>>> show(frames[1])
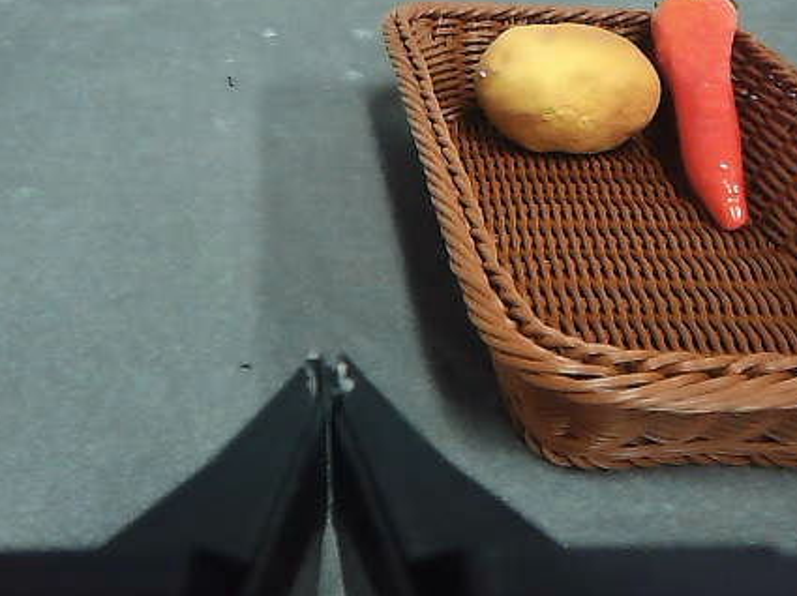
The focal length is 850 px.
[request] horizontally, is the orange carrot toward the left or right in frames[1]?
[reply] right
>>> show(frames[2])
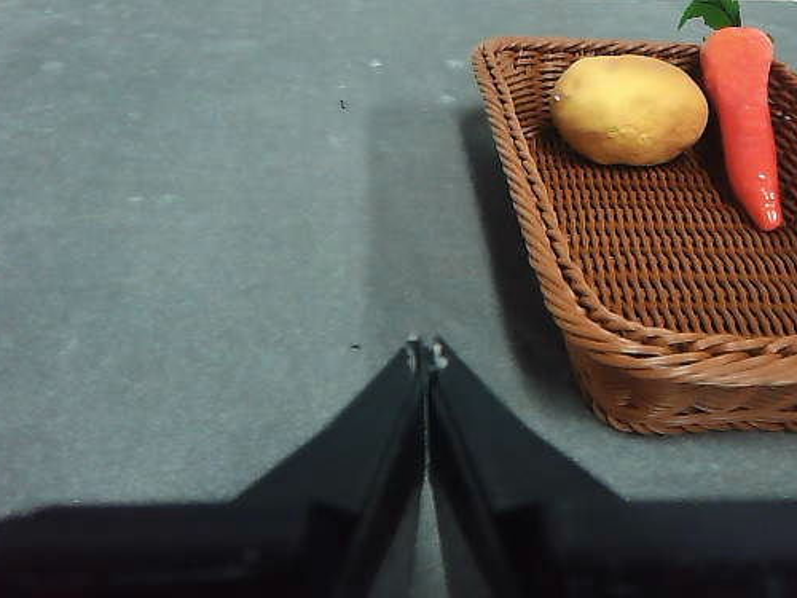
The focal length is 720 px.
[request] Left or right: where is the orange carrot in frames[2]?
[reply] right
